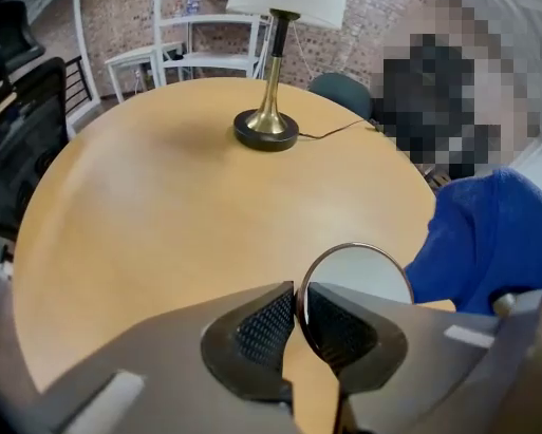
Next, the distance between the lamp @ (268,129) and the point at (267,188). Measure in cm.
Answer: It's about 12.0 centimeters.
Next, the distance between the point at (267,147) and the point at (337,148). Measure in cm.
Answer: It's about 16.4 centimeters.
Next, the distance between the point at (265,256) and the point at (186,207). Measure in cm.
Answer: It's about 12.1 centimeters.
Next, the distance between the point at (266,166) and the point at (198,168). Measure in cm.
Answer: It's about 10.9 centimeters.
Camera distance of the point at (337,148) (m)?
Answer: About 0.318 meters from the camera.
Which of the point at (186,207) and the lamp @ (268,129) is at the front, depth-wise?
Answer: The point at (186,207) is closest.
